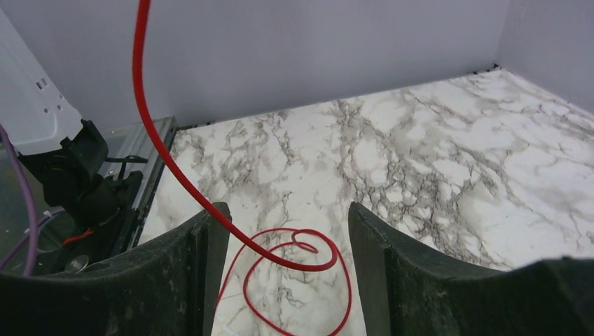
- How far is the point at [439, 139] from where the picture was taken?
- The distance between the lens and the point at [439, 139] is 49.2 centimeters.
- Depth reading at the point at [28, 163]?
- From where the picture was taken, the point at [28, 163] is about 35.0 centimeters away.
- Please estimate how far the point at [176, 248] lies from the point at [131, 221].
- The segment joining the point at [176, 248] and the point at [131, 221] has a length of 42.0 centimeters.
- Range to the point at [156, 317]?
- Seen from the camera, the point at [156, 317] lies at a depth of 7.4 centimeters.
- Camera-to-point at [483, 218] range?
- The point at [483, 218] has a depth from the camera of 36.6 centimeters.
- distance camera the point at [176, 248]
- The camera sees the point at [176, 248] at a depth of 8.8 centimeters.
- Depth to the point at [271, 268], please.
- Relative to the camera, the point at [271, 268] sits at a depth of 35.8 centimeters.
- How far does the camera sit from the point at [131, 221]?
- The distance between the camera and the point at [131, 221] comes out to 44.6 centimeters.
